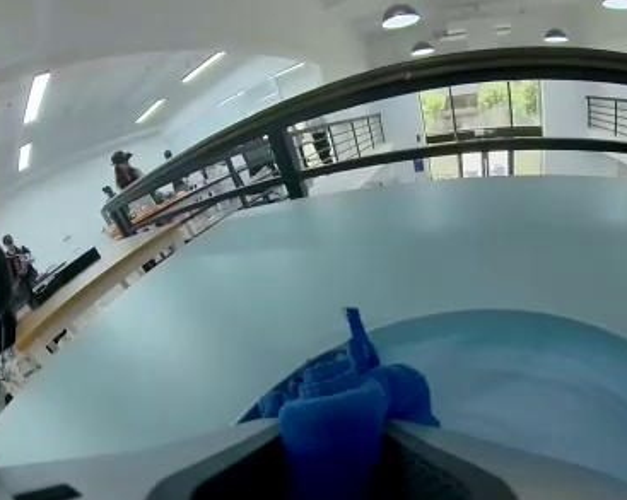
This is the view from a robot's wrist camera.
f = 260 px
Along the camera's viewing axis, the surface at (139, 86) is 4.595 m out.
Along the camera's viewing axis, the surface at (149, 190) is 1.313 m out.
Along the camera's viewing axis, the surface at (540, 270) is 0.185 m out.
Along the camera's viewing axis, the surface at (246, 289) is 0.314 m out.
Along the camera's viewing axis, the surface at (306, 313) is 0.235 m out.
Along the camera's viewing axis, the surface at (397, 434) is 0.072 m out.
